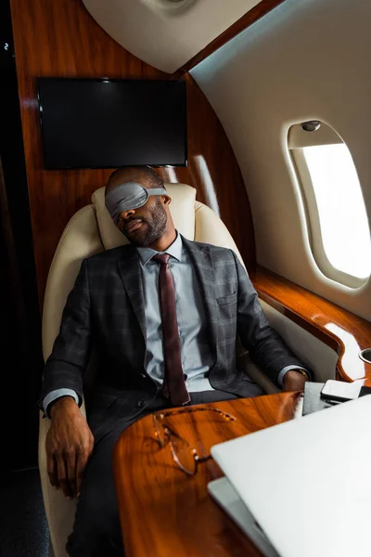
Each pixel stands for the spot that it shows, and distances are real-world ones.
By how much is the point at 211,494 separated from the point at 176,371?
2.90ft

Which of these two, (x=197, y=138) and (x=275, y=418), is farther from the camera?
(x=197, y=138)

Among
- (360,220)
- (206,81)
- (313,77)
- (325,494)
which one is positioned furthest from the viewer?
(206,81)

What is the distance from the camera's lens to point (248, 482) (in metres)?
0.78

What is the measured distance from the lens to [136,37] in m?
2.14

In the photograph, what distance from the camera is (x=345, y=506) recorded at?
725 mm

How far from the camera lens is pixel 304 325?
1.87 meters

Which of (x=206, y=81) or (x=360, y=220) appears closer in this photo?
(x=360, y=220)

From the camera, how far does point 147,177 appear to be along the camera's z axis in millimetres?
1870

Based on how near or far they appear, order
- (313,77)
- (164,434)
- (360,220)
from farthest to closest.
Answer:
(360,220), (313,77), (164,434)

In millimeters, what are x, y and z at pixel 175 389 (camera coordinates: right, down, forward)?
(-35, 398, 1745)

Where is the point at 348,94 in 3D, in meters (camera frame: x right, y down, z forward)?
(0.53, -0.60, 1.59)

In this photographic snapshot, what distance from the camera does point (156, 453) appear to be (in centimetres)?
105

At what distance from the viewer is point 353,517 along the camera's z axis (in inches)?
27.9

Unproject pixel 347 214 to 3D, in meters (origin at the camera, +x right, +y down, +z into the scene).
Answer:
(0.71, -0.28, 2.13)

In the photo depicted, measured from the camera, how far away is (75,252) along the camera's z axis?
6.44 ft

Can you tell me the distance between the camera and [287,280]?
2561mm

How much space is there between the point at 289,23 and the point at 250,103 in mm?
612

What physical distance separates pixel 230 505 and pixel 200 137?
6.93 ft

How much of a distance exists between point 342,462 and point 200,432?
0.39 metres

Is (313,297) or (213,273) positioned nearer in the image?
(213,273)

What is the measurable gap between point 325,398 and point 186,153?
5.74 feet

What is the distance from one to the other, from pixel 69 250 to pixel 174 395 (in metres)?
0.72
